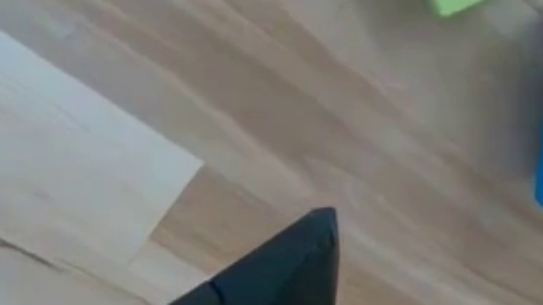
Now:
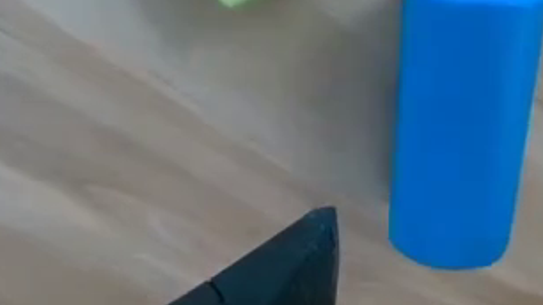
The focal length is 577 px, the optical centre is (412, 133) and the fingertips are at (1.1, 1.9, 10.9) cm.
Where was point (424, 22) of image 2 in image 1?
out of view
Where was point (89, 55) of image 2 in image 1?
[326, 56]
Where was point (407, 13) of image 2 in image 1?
out of view
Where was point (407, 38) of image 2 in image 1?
out of view
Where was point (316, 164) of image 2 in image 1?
[479, 146]
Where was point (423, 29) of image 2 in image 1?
out of view
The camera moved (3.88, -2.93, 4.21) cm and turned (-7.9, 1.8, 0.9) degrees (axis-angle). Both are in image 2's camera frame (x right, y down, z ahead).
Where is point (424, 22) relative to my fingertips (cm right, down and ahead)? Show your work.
Same point in image 1: out of view, so can't triangulate
Depth by eye ≈ 11.5 cm
Right of the camera = (x - centre x) * depth / focal length = (424 - 412) * 11.5 / 577 = 0.2 cm
Down from the camera = (y - centre y) * depth / focal length = (22 - 133) * 11.5 / 577 = -2.2 cm
From the fingertips = (right, down, depth) - fingertips = (0.2, -2.2, 11.5) - (1.1, 1.9, 10.9) = (-0.9, -4.1, 0.6) cm
Would the fingertips close on that exact spot? no
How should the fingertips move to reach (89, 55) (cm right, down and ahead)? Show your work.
Same point in image 1: (326, 56)
Lens distortion: small
Without the rotation = (326, 56) rotated by (7.9, -1.8, -0.9) degrees = (303, -26)
Parallax in x = 303 - 89 = 214 px
Pixels from centre = 303 - 412 = -109 px
Depth = (focal length * move right - pixels from centre * move ahead) / parallax = (577 * 3.88 - (-109) * 4.21) / 214 = (2238.76 - (-458.89)) / 214 = 2697.65 / 214 = 12.6 cm
Right of the camera = (x - centre x) * depth / focal length = (89 - 412) * 12.6 / 577 = -7.1 cm
Down from the camera = (y - centre y) * depth / focal length = (55 - 133) * 12.6 / 577 = -1.7 cm
From the fingertips = (right, down, depth) - fingertips = (-7.1, -1.7, 12.6) - (1.1, 1.9, 10.9) = (-8.2, -3.6, 1.7) cm
Would the fingertips close on that exact spot? no
